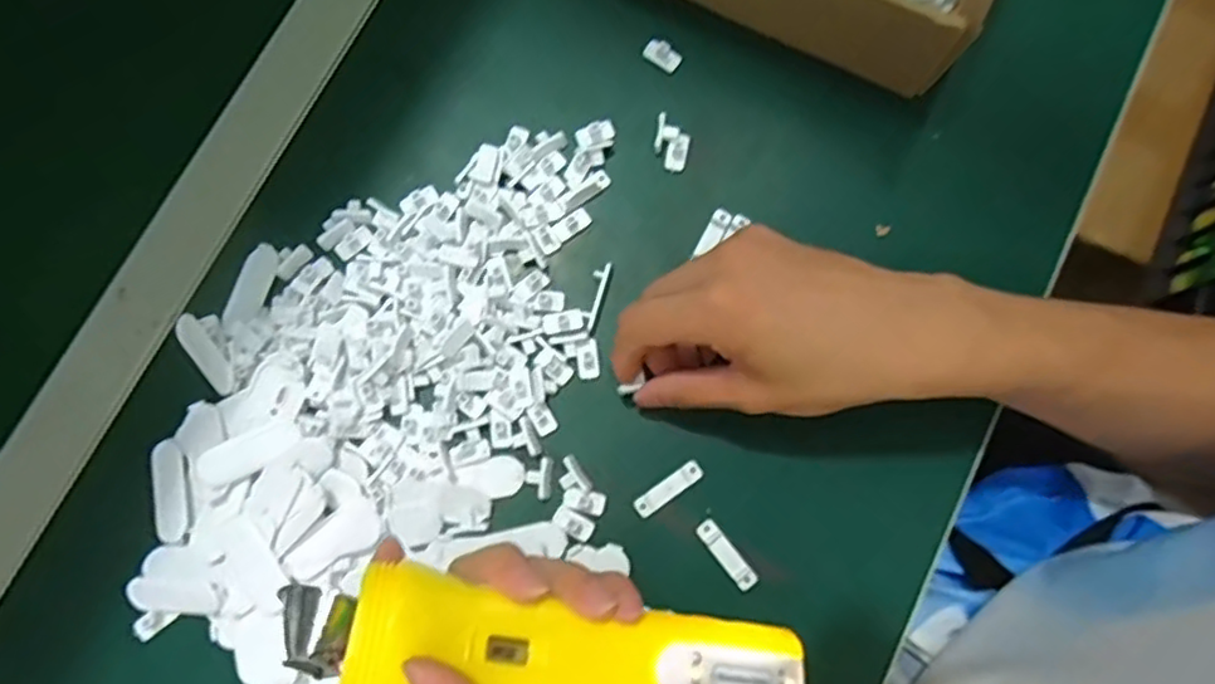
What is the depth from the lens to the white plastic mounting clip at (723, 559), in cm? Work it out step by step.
Opposite edges: (701, 522), (752, 587)
Real size across the view ≈ 4.1 cm
Size in the image = √((752 − 701)² + (587 − 522)²) = 83 px
Focal length ≈ 740 px
Distance = focal length × real size / size in the image = 740 × 4.1 / 83 = 36.6 cm
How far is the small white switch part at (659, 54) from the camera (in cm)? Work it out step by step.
Opposite edges: (646, 44), (679, 66)
Real size across the view ≈ 2.2 cm
Size in the image = √((679 − 646)² + (66 − 44)²) = 40 px
Distance = focal length × real size / size in the image = 740 × 2.2 / 40 = 40.7 cm
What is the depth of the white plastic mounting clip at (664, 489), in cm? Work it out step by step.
Opposite edges: (636, 512), (700, 465)
Real size across the view ≈ 4.0 cm
Size in the image = √((700 − 636)² + (512 − 465)²) = 79 px
Distance = focal length × real size / size in the image = 740 × 4.0 / 79 = 37.5 cm
